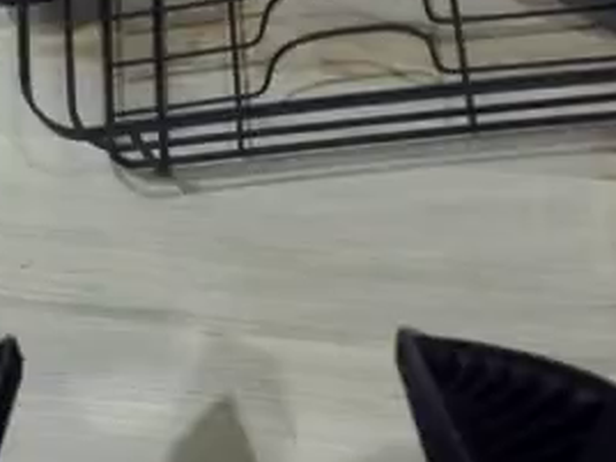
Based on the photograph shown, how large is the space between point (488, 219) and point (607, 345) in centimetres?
7.8

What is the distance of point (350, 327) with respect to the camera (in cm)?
40.2

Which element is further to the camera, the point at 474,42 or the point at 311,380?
the point at 474,42

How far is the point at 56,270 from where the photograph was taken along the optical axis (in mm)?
410

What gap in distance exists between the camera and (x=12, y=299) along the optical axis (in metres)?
0.405

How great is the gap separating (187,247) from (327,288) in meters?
0.072

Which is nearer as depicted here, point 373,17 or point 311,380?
point 311,380

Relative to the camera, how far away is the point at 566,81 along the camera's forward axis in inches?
16.87

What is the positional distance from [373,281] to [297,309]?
3.8 cm

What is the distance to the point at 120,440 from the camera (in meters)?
0.387

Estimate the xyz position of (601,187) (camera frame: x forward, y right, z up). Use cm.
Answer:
(42.0, 13.6, 2.0)

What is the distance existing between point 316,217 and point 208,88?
8.8 cm

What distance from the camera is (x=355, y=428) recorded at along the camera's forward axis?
0.389m

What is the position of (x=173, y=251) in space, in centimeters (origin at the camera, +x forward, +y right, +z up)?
(41.2, -6.7, -1.0)

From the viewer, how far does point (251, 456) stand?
38.6 cm

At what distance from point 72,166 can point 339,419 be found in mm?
185

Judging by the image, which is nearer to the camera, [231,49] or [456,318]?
[456,318]

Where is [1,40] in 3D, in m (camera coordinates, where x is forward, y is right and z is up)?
(0.444, -0.166, 0.104)

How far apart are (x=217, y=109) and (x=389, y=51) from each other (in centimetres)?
9.1

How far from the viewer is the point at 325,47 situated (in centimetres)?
43.9

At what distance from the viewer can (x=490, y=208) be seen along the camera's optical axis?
1.369ft
